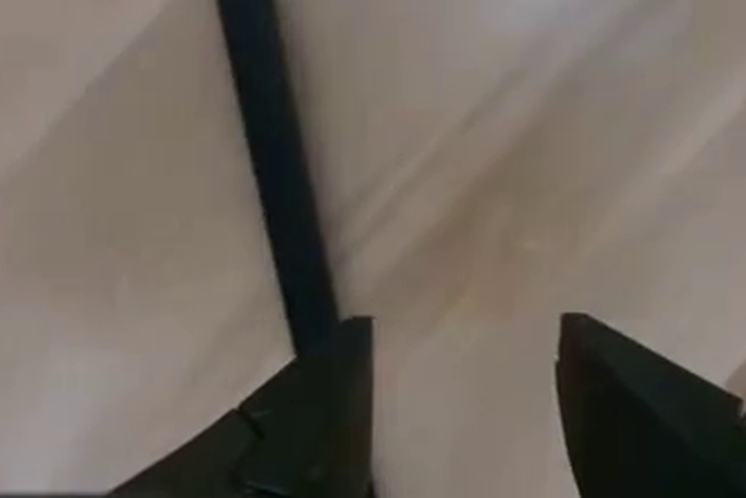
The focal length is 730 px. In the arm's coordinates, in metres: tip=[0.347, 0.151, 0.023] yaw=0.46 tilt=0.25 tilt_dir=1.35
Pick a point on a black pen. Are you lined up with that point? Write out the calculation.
Black pen: at (269, 101)
Where the gripper would land: (434, 297)
Error right in the image ≈ -0.031 m
Error up in the image ≈ 0.038 m
Image right, in the arm's axes = (cos(yaw), sin(yaw)) = (cos(0.46), sin(0.46)) = (0.896, 0.444)
Image up, in the arm's axes = (-sin(yaw), cos(yaw)) = (-0.444, 0.896)
Move = error right * image right + error up * image up = -0.031 * (0.896, 0.444) + 0.038 * (-0.444, 0.896) = (-0.045, 0.020) m
New position = tip + move = (0.347, 0.151) + (-0.045, 0.020) = (0.302, 0.171) m
Distance to move = sqrt((-0.045)^2 + 0.020^2) = 0.049 m
Lined up (within 0.02 m)? 0.049 >= 0.02, so no
